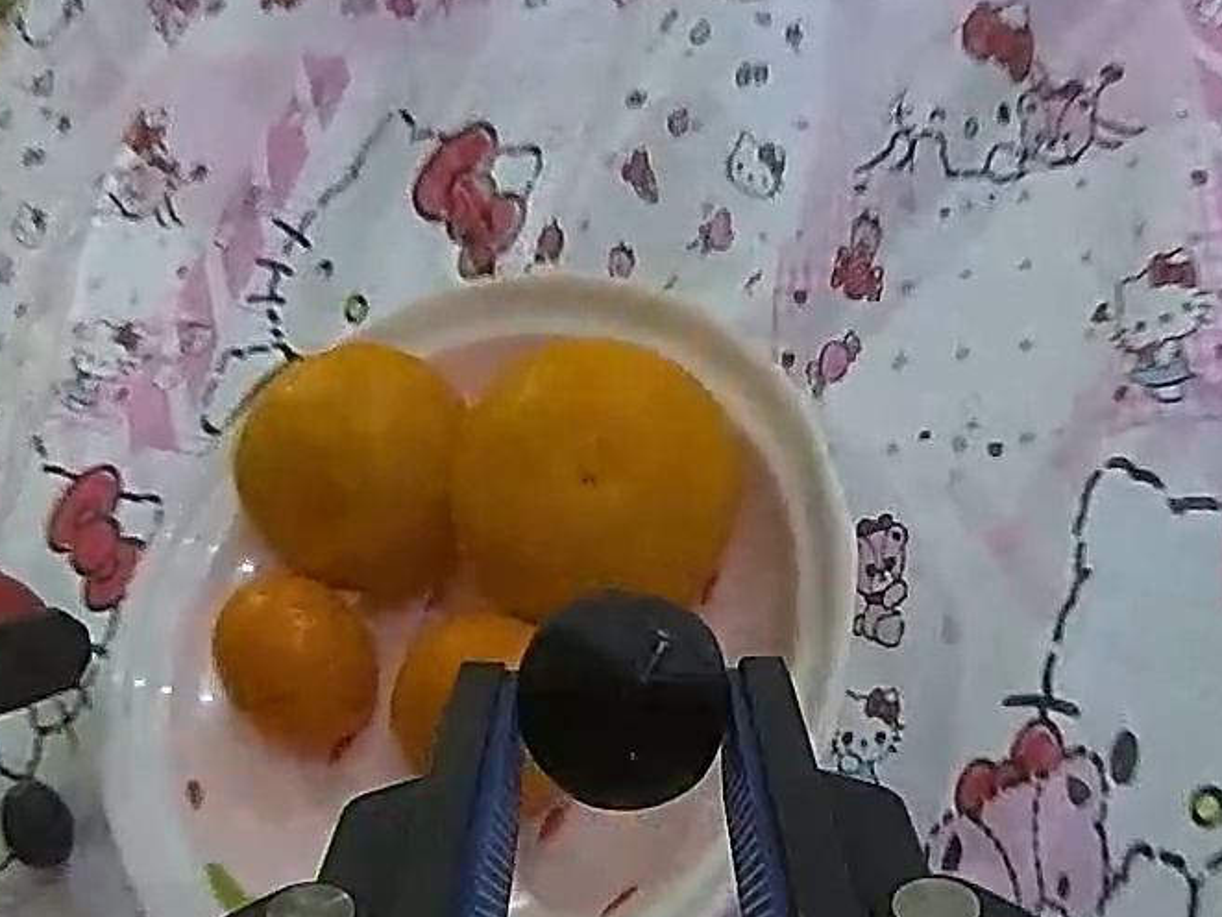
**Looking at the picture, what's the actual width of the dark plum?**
22 millimeters

